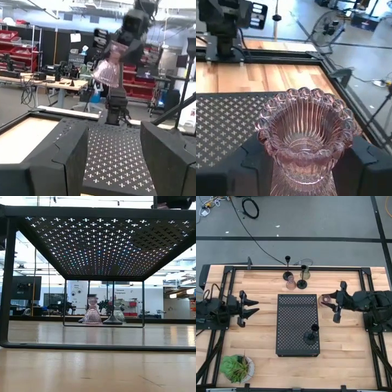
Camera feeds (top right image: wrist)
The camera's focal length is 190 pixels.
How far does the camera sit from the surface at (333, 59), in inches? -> 109.1 inches.
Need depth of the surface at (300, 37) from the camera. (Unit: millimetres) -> 3083 millimetres.
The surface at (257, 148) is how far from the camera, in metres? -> 0.071 metres.
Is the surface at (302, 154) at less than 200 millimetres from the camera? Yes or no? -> Yes.
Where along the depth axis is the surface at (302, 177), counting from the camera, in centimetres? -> 8.6 centimetres.
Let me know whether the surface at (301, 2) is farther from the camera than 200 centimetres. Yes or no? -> Yes.
